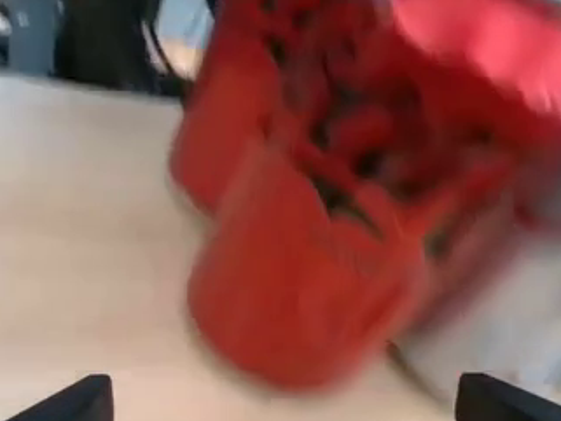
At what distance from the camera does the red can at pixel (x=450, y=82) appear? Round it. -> 10 cm
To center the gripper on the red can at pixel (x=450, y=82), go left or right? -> right
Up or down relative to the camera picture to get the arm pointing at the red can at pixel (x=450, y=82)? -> up
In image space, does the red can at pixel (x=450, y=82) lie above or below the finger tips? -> above
